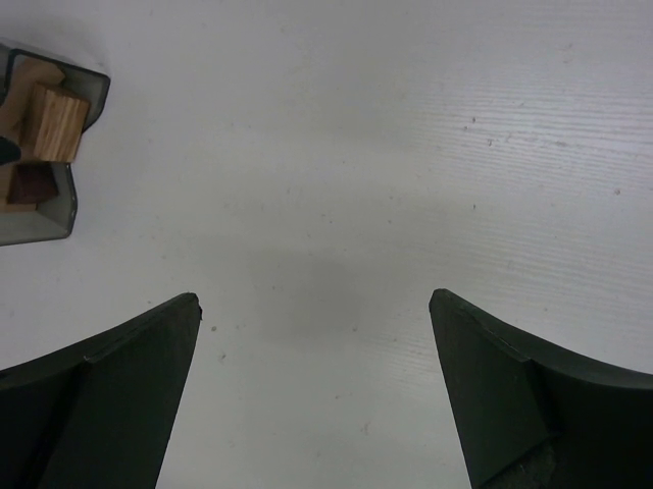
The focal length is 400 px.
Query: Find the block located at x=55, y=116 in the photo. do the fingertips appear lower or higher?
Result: The fingertips are lower in the photo.
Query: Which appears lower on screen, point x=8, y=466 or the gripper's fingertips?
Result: In the image, point x=8, y=466 appears lower than the gripper's fingertips.
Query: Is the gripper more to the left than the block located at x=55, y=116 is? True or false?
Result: False
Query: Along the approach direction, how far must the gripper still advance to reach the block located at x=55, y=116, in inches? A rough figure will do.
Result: The block located at x=55, y=116 is 8 inches ahead.
